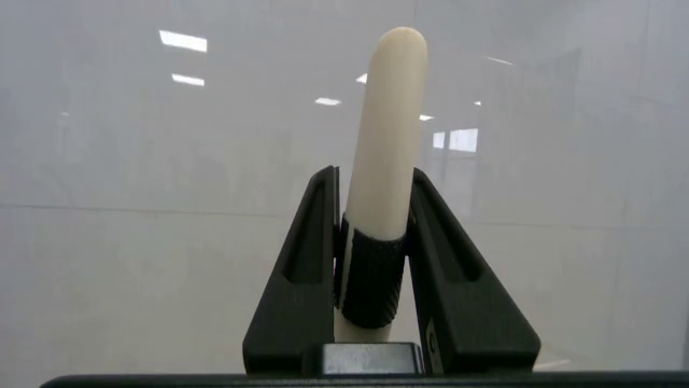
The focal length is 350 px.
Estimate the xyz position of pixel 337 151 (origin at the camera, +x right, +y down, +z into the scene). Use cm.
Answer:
(-0.7, -9.9, 67.2)

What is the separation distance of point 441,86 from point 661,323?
898 mm

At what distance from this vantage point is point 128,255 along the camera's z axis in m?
0.563

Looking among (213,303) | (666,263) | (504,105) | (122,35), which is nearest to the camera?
(122,35)

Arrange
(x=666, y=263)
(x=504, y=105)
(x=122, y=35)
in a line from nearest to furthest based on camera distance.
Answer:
(x=122, y=35)
(x=504, y=105)
(x=666, y=263)

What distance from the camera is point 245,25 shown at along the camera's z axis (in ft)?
1.893

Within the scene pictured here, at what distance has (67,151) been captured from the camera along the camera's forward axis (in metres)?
0.517

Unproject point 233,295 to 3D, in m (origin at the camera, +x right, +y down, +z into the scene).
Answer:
(-0.193, 0.166, 0.632)

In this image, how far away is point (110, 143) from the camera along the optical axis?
536 millimetres

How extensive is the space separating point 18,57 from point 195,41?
0.752 ft

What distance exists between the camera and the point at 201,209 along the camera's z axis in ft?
1.956

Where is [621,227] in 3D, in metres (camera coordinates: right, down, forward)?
(0.683, 0.058, 0.845)

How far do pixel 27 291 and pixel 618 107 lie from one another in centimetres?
117.2

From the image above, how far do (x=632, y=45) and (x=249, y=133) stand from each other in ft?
2.794

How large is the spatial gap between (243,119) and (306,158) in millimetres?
130

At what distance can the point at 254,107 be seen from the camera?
604 mm

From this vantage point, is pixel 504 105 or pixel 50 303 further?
pixel 504 105

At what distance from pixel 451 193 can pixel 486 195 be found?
96 millimetres

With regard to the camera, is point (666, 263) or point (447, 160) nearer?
point (447, 160)

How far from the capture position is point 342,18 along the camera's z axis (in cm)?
63.0

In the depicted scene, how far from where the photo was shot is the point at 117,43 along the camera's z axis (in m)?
0.519

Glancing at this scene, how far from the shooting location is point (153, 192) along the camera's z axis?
56.6cm

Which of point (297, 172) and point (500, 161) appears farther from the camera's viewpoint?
point (500, 161)
